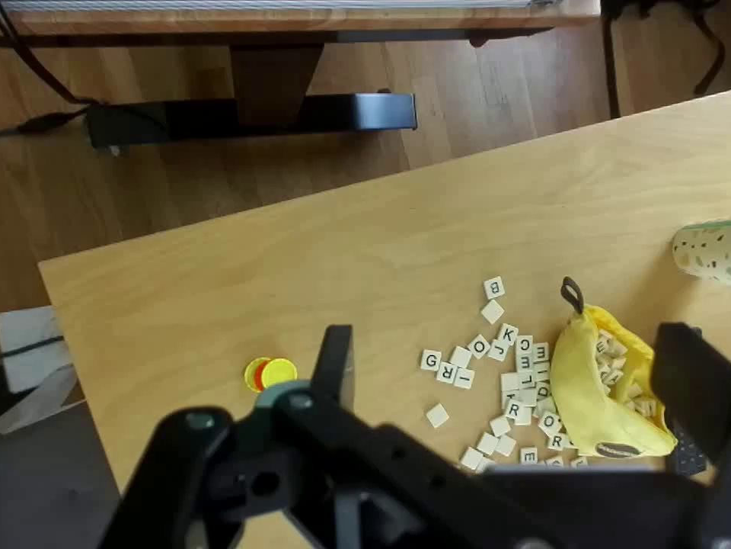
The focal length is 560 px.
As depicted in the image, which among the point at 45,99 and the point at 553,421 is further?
the point at 45,99

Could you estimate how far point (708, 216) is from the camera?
0.61 meters

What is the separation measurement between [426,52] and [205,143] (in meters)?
0.56

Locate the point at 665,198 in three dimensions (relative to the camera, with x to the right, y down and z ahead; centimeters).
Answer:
(32.9, -8.3, 59.4)

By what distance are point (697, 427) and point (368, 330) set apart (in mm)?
419

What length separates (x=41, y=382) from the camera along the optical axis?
3.863 feet

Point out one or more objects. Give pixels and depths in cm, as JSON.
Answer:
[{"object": "cup", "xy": [718, 252], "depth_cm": 53.7}, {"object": "worktop", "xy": [368, 252], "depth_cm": 53.7}, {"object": "gaping banana purse", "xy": [579, 390], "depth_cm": 55.2}]

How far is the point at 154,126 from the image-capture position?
1.14 meters

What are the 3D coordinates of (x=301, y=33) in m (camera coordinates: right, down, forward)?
(-0.065, -0.249, 0.585)

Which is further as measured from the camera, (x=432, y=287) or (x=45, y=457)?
(x=45, y=457)

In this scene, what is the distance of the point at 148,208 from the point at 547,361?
3.043 feet

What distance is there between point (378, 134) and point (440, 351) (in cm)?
85.0

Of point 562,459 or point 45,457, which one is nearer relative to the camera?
point 562,459

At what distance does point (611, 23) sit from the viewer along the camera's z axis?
1468mm

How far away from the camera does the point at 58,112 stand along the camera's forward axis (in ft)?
3.78

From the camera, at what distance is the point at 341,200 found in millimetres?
529

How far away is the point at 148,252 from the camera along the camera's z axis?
0.50m

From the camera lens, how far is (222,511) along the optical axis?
112 millimetres
